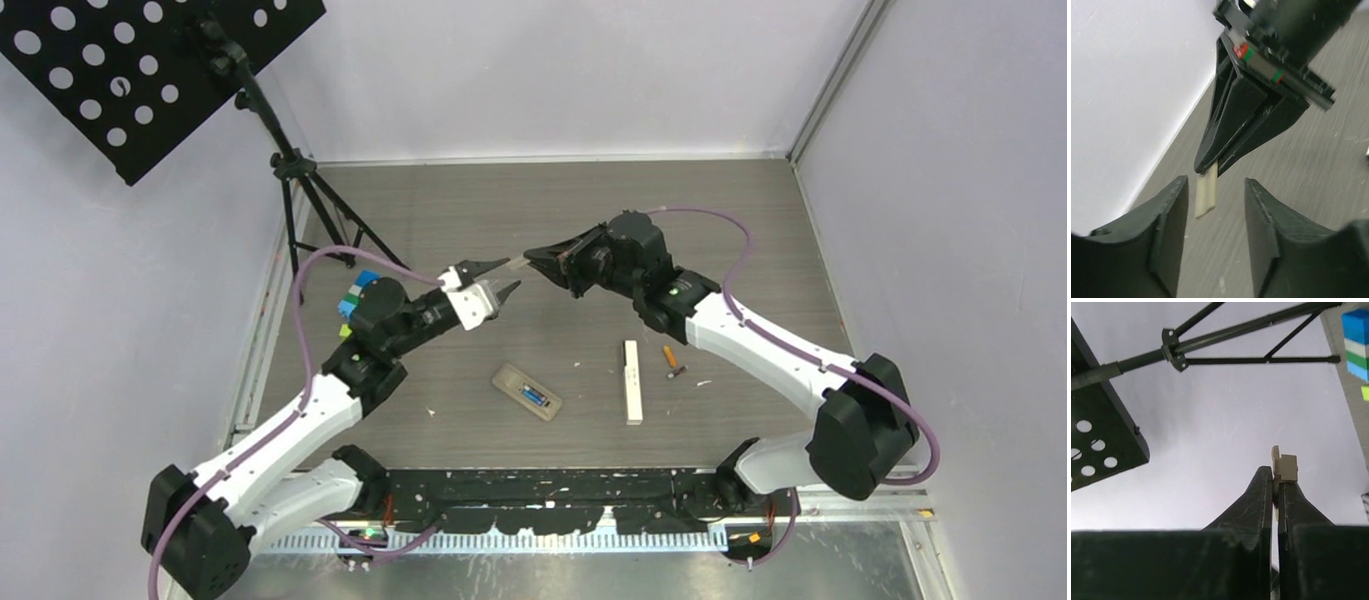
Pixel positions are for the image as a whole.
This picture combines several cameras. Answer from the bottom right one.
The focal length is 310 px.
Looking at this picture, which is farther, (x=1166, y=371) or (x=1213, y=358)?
(x=1166, y=371)

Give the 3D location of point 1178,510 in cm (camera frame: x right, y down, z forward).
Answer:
(-8.6, 13.3, 73.3)

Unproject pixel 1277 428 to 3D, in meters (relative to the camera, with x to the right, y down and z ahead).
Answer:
(0.133, -0.053, 0.711)

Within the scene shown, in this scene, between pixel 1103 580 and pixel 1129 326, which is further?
pixel 1129 326

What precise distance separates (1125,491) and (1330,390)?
50.9cm

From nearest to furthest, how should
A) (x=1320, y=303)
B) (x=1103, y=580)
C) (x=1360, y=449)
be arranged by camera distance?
(x=1103, y=580), (x=1320, y=303), (x=1360, y=449)

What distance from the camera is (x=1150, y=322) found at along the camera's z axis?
2.231ft

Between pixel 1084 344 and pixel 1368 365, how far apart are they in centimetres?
45.0

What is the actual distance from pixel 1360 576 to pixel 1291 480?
0.09 meters

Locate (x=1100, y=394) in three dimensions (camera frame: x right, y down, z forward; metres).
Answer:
(-0.194, -0.096, 0.570)

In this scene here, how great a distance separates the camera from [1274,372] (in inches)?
27.21

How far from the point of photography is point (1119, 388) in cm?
68.8

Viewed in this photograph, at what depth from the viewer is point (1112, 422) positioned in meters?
0.60

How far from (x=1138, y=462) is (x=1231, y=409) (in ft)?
0.72

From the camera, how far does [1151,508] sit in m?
0.73

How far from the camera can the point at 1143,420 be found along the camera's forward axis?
0.70 meters

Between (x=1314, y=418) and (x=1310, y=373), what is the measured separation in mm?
105

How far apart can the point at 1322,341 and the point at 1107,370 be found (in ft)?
1.41

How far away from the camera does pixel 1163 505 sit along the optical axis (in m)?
0.73

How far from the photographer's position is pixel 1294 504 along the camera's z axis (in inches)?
3.83

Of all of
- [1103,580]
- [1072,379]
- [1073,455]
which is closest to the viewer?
[1103,580]

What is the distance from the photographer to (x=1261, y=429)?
2.333 feet

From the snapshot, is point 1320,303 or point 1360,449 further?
point 1360,449
